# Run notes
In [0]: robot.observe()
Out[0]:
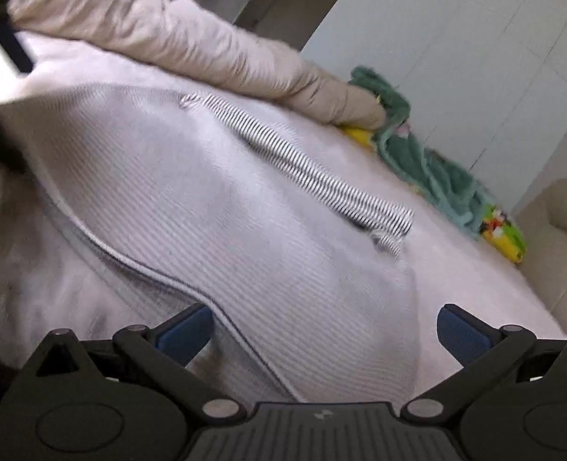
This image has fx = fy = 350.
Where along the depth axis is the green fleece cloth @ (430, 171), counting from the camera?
Roughly 120.2 cm
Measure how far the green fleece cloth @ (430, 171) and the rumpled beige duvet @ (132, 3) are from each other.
Roughly 112.7 cm
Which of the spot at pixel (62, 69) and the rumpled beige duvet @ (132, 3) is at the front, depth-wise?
The spot at pixel (62, 69)
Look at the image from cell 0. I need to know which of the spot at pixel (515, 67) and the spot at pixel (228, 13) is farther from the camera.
The spot at pixel (228, 13)
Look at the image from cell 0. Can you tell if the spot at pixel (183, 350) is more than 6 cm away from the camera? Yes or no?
Yes
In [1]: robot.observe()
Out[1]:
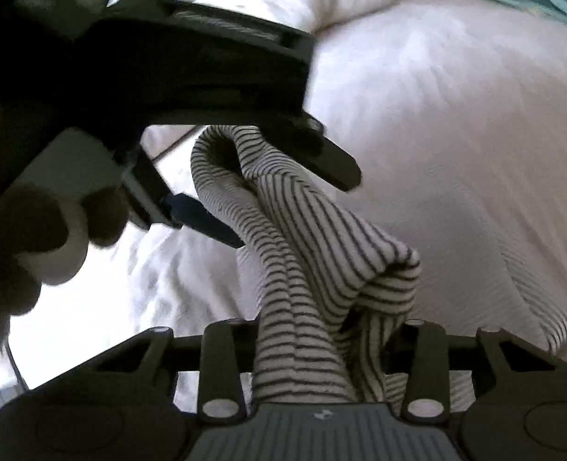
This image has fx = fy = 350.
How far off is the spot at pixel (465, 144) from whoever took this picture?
Roughly 32.0 cm
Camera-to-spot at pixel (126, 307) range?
Roughly 29.5 cm
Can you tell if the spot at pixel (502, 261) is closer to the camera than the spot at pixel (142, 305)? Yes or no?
Yes
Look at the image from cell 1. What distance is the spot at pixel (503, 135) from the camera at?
Roughly 31.3 cm
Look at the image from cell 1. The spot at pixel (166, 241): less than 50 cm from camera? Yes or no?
Yes
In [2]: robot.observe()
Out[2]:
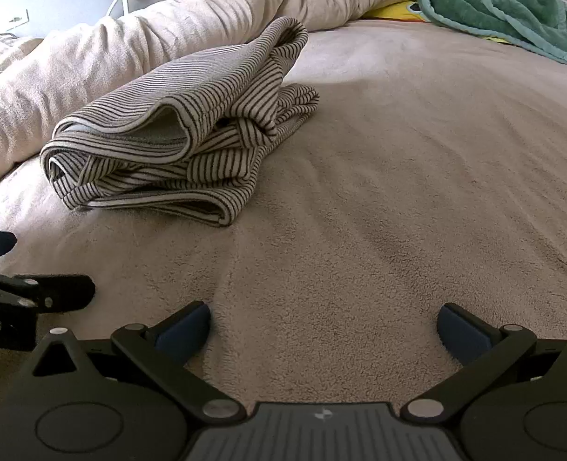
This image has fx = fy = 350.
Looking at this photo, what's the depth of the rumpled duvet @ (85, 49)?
Roughly 33.2 cm
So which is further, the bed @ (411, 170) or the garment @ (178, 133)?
The bed
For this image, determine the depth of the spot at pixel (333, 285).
Roughly 15.4 cm
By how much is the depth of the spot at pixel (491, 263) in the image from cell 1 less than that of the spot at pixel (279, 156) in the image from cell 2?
5.9 cm
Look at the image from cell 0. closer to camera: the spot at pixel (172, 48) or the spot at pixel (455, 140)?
The spot at pixel (172, 48)
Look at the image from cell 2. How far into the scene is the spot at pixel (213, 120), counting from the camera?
Roughly 17.3 cm
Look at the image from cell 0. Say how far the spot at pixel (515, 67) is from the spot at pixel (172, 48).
Roughly 257.5 cm
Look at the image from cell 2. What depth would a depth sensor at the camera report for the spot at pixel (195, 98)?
Roughly 16.4 cm
